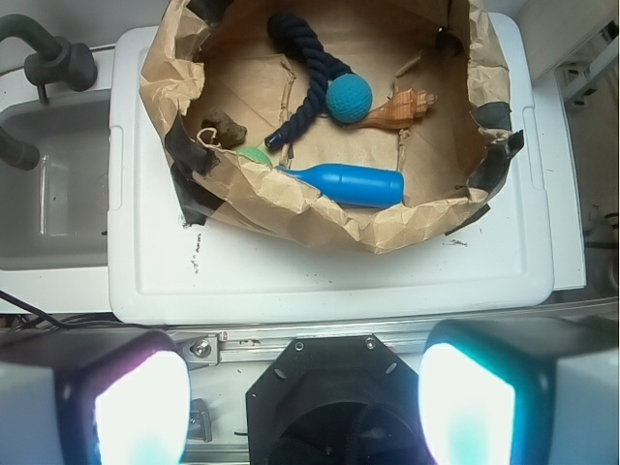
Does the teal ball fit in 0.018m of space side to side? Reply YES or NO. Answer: NO
